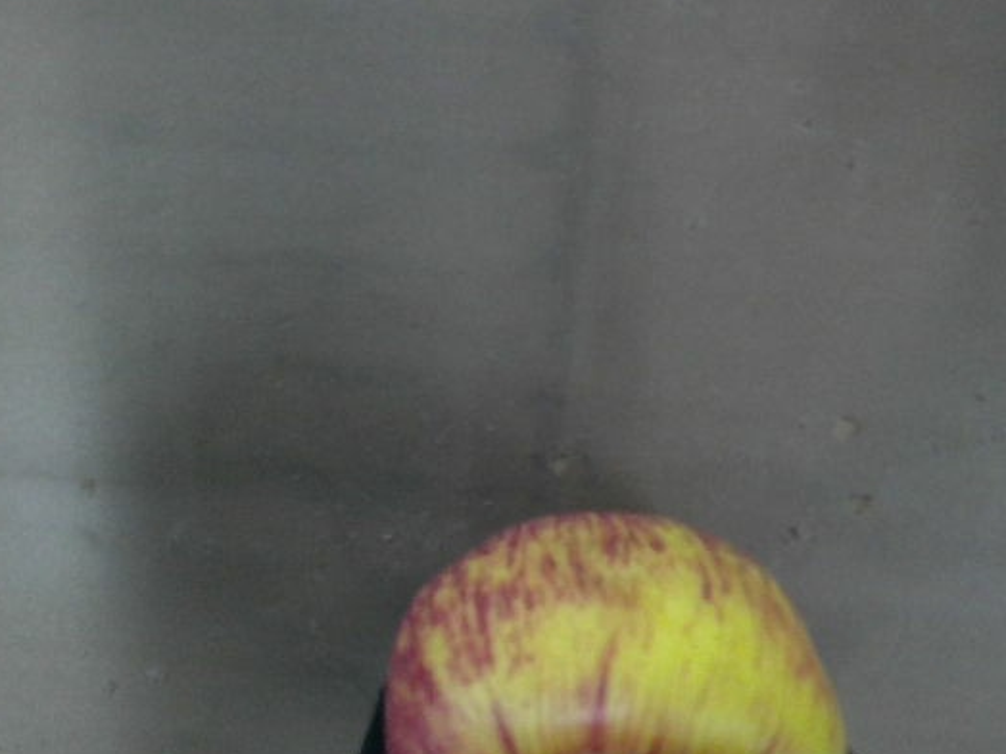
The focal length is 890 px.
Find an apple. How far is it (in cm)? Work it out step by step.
Position in the image: (617, 730)
Endpoints: (384, 707), (838, 707)
Size in the image = 838 - 384 = 454 px
Real size ≈ 5.9 cm
Depth = focal length * real size / size in the image = 890 * 5.9 / 454 = 11.6 cm
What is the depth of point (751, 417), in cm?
15.0
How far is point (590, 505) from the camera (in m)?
0.155
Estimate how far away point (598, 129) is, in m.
0.142
